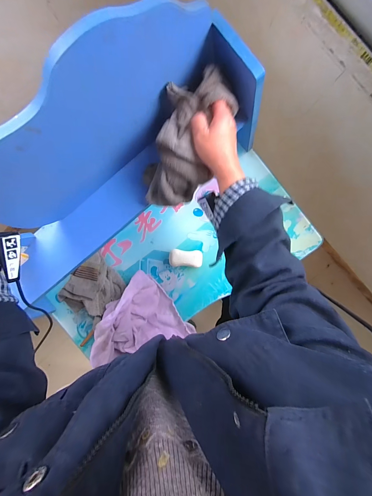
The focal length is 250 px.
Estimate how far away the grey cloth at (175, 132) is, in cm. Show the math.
Edges: (210, 64), (176, 206)
Physical span ≈ 24.3 cm
Span in the image = sqrt((210 - 176)^2 + (206 - 64)^2) = 146 px
Depth = focal length * physical span / span in the image = 250 * 24.3 / 146 = 41.6 cm
